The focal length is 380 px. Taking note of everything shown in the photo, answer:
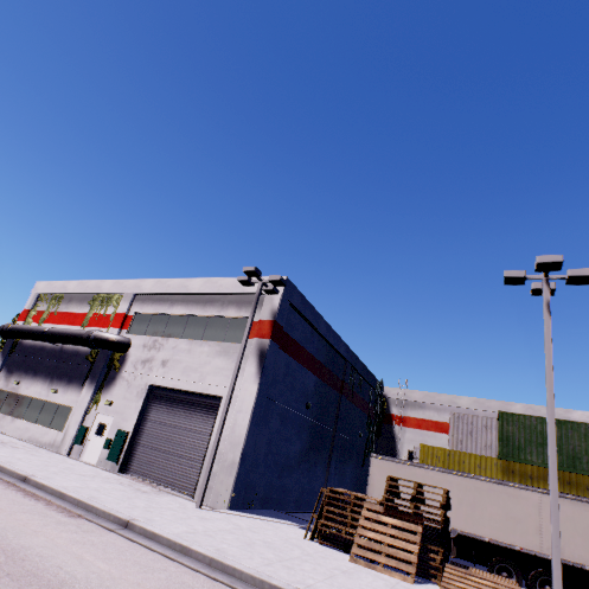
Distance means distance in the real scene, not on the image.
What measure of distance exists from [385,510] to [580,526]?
9731 mm

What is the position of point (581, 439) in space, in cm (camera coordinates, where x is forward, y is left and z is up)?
(2064, -1543, -788)

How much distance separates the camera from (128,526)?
985 centimetres

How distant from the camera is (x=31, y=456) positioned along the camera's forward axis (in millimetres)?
16453

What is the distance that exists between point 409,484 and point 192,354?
12956mm

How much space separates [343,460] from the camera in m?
27.8

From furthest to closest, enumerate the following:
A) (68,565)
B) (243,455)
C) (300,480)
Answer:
(300,480) > (243,455) > (68,565)

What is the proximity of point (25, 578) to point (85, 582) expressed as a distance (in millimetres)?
936

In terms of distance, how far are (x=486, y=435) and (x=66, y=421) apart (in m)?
26.1

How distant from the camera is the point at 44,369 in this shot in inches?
987

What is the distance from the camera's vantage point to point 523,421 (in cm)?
2207

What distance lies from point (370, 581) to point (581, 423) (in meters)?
17.5

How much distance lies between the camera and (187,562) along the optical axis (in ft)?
27.7

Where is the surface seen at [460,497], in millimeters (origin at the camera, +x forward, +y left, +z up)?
(17944, -7830, -9676)

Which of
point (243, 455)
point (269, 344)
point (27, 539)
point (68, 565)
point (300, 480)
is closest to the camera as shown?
point (68, 565)

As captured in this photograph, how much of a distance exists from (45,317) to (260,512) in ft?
71.1

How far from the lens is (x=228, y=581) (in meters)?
7.90

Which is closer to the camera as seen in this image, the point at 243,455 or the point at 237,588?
the point at 237,588

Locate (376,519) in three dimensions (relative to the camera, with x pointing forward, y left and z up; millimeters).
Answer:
(12414, -2676, -7477)

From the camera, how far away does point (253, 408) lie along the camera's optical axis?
55.7 feet

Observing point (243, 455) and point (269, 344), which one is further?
point (269, 344)

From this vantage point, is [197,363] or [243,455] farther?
[197,363]

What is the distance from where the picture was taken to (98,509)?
34.4ft
